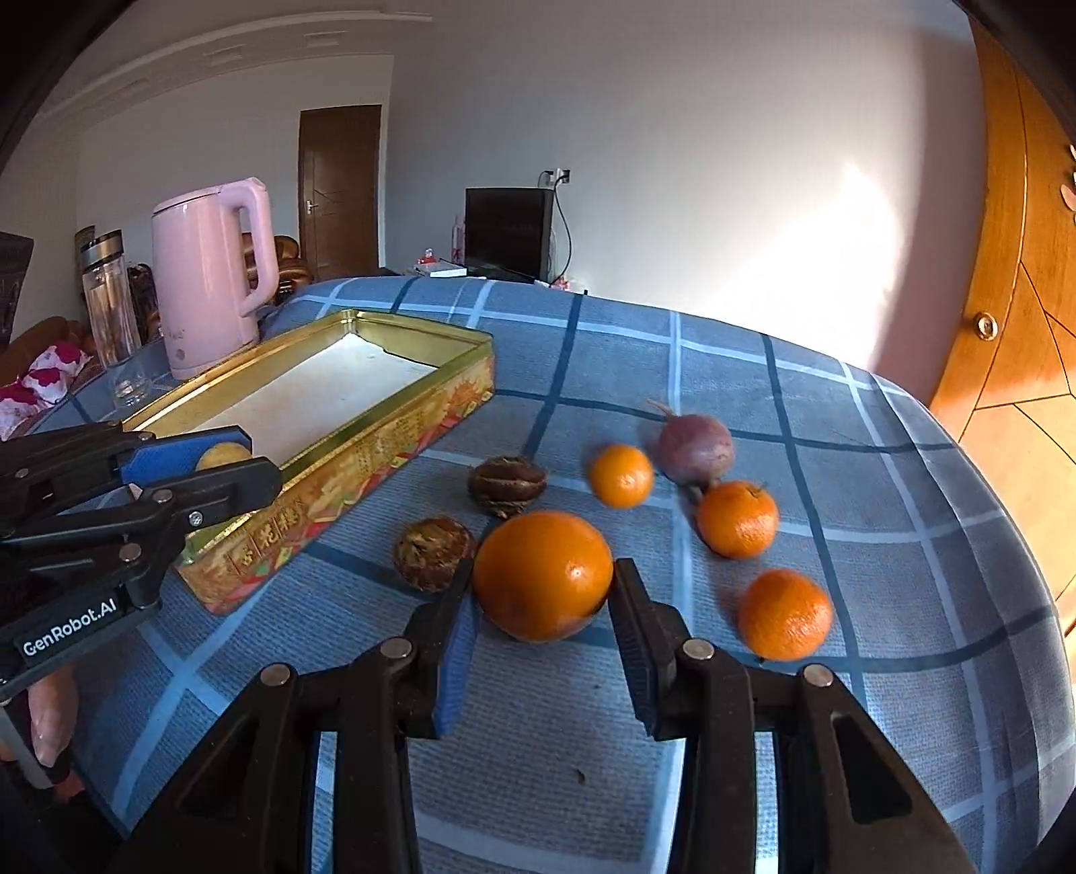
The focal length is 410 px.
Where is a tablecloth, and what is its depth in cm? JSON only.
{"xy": [873, 505], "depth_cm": 24.4}
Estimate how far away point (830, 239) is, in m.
0.829
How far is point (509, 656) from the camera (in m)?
0.162
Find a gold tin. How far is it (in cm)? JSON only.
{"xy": [377, 444], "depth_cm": 23.4}
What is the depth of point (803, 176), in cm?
80.2
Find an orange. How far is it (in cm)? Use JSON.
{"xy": [543, 573], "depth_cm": 9.6}
